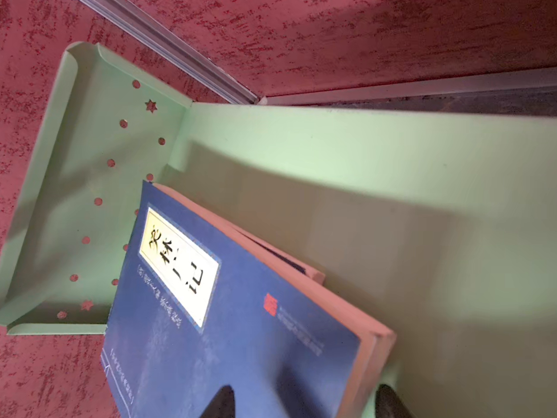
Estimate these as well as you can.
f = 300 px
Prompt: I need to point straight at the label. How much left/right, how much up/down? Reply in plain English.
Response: 6.4 centimetres to the left and 0.5 centimetres up in the end effector's frame.

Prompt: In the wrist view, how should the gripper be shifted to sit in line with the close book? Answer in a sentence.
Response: Correction is 3.2 centimetres to the left and 0.3 centimetres up.

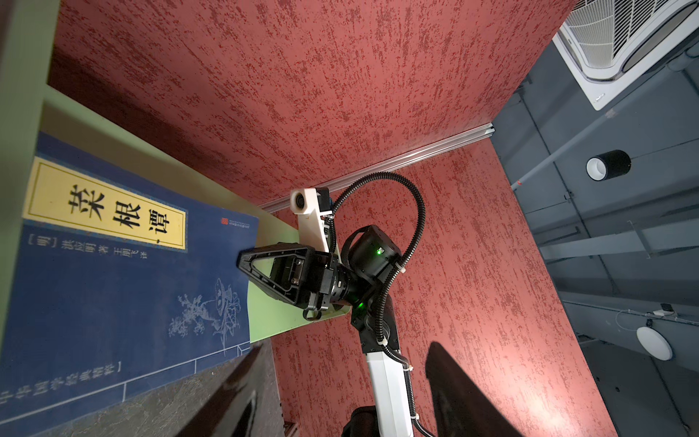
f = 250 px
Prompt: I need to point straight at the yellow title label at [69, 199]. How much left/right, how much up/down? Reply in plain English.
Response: 15.5 centimetres to the left and 3.4 centimetres up in the end effector's frame.

